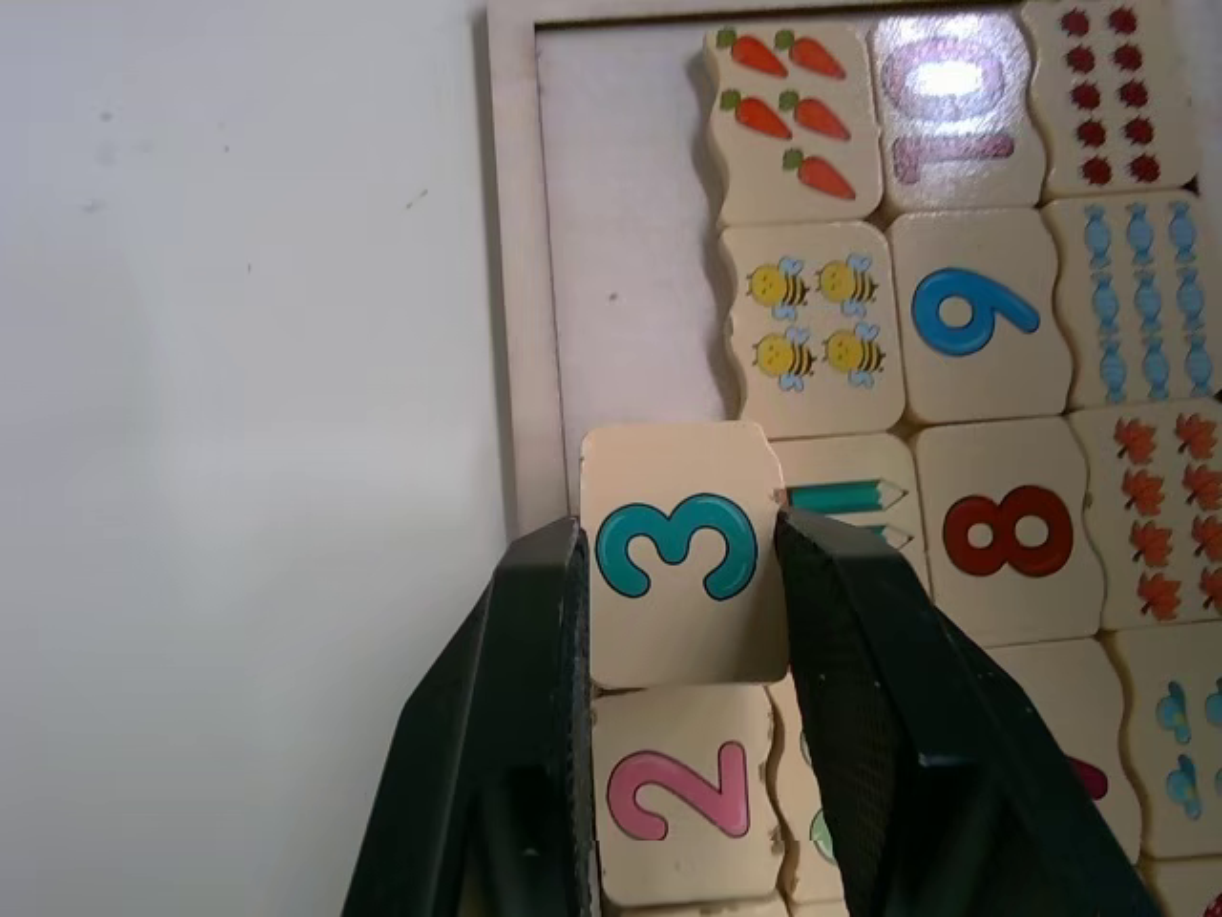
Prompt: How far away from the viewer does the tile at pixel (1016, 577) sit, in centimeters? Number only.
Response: 12

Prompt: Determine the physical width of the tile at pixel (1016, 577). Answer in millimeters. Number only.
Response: 26

